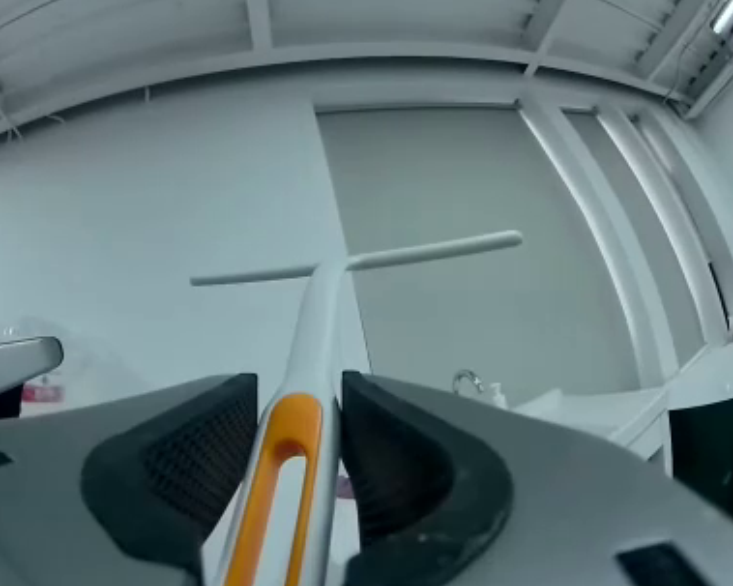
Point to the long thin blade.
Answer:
(432,248)

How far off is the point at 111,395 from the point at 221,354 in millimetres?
442

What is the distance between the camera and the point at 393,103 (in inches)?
60.69

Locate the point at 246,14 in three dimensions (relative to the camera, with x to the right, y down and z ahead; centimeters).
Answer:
(-54.8, -140.2, 97.0)

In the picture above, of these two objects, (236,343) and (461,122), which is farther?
(461,122)

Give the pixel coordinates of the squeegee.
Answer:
[316, 349]

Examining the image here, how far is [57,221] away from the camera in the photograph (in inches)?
33.18

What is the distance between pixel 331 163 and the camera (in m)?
1.37

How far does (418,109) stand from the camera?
1.60 meters

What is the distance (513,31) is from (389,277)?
1952 mm

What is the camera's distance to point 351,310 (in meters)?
1.05

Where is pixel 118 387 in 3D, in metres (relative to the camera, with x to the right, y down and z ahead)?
(-0.828, 0.382, 0.800)

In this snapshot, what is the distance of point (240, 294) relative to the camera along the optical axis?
97.7cm

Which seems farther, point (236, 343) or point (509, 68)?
point (509, 68)

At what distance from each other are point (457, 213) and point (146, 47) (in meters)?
1.91

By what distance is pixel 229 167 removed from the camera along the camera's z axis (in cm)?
108.4

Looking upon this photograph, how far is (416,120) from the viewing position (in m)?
1.57

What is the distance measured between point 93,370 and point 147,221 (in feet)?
2.06

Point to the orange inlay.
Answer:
(271,548)

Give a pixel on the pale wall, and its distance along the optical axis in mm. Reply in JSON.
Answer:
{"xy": [126, 207], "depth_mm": 942}

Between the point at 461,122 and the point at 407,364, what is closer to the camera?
the point at 407,364
